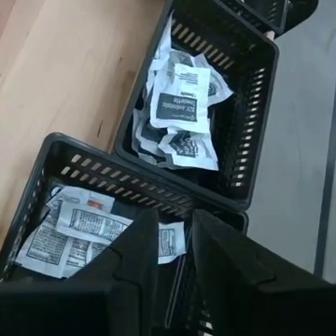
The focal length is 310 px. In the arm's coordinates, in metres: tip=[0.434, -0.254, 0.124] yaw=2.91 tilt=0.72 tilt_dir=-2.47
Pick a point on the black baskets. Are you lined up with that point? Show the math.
Black baskets: at (249, 112)
Spot straight below the gripper: (83, 221)
Offset right in the picture ≈ 0.136 m
Offset up in the picture ≈ 0.095 m
Picture right, in the arm's axes = (cos(yaw), sin(yaw)) = (cos(2.91), sin(2.91)) = (-0.973, 0.230)
Picture up, in the arm's axes = (-sin(yaw), cos(yaw)) = (-0.230, -0.973)
Move = offset right × picture right + offset up × picture up = 0.136 × (-0.973, 0.230) + 0.095 × (-0.230, -0.973) = (-0.154, -0.061) m
Goal = tip + move = (0.434, -0.254) + (-0.154, -0.061) = (0.280, -0.315) m
Distance to move = √((-0.154)² + (-0.061)²) = 0.166 m
Lined up (within 0.02 m)? 0.166 ≥ 0.02, so no
